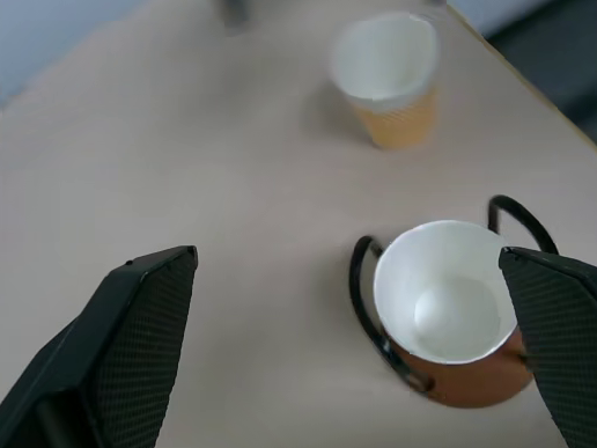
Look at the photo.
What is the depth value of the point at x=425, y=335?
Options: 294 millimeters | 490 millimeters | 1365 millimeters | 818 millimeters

294 millimeters

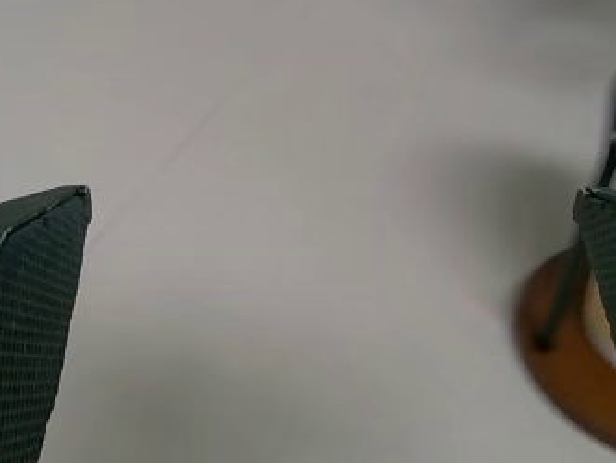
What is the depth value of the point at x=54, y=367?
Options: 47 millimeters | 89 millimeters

89 millimeters

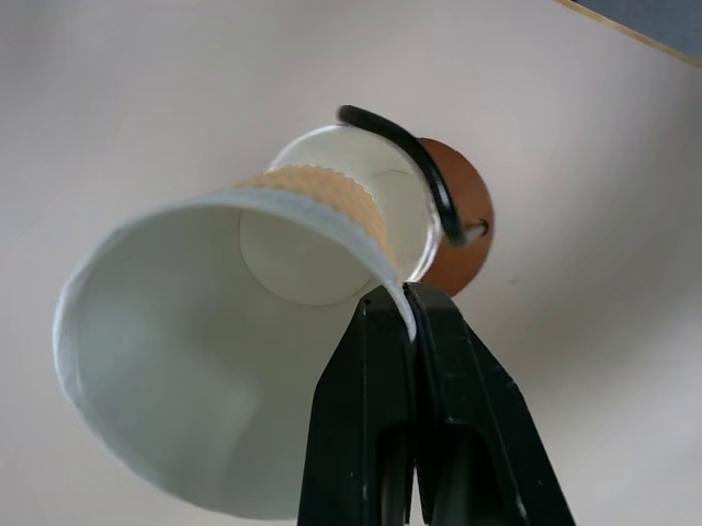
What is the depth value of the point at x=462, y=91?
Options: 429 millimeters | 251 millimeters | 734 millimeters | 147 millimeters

251 millimeters

